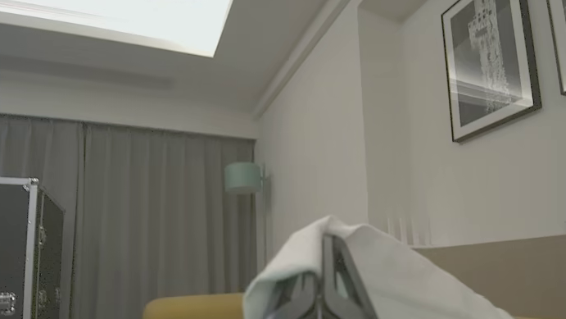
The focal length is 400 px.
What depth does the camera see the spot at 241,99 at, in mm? 3608 millimetres
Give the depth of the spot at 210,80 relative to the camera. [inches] 131.0 inches
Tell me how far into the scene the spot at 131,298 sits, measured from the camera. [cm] 303.9 centimetres
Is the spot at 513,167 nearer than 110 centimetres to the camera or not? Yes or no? no
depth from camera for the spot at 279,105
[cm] 317.7 centimetres
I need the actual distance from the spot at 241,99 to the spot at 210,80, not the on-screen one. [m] 0.363 metres
